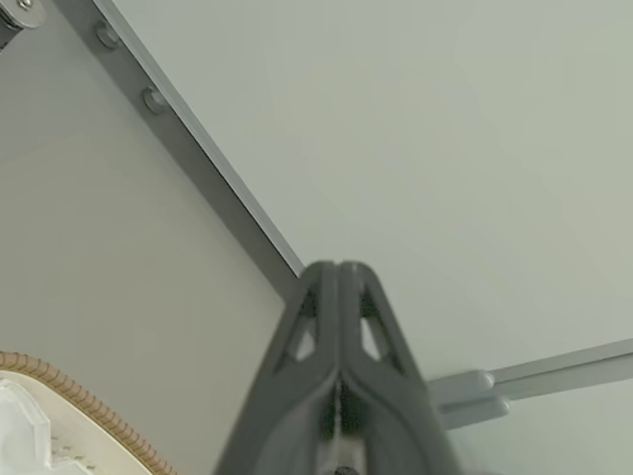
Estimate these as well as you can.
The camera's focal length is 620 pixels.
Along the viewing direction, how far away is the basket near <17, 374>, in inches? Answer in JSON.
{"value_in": 16.4}
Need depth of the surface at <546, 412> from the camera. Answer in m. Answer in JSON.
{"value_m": 0.984}
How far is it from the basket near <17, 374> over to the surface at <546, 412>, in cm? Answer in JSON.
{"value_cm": 83.7}
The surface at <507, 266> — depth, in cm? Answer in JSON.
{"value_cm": 84.7}
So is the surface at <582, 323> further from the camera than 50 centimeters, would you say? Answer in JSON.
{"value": true}
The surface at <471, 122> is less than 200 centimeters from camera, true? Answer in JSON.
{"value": true}
